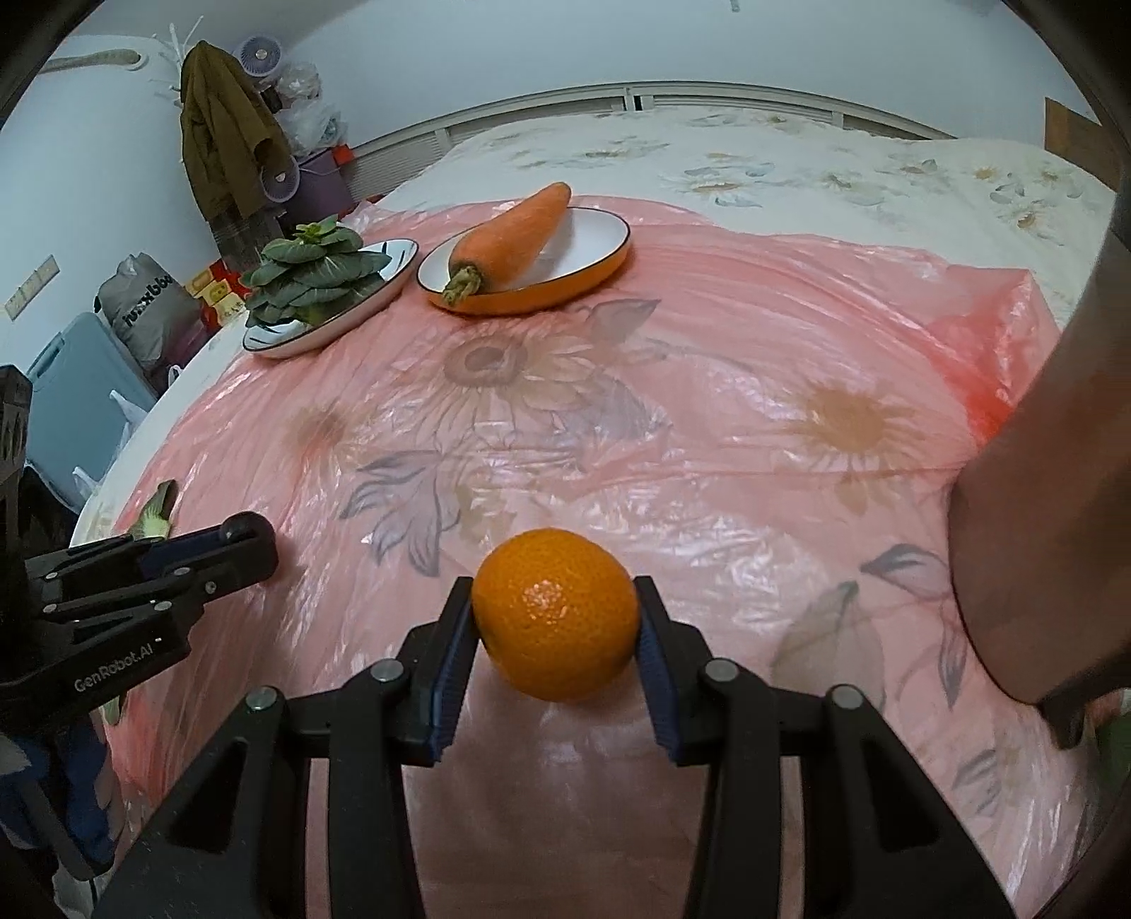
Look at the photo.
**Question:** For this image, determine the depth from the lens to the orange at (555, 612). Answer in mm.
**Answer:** Maybe 88 mm.

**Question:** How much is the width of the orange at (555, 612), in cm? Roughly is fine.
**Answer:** I'd put it at 4 cm.

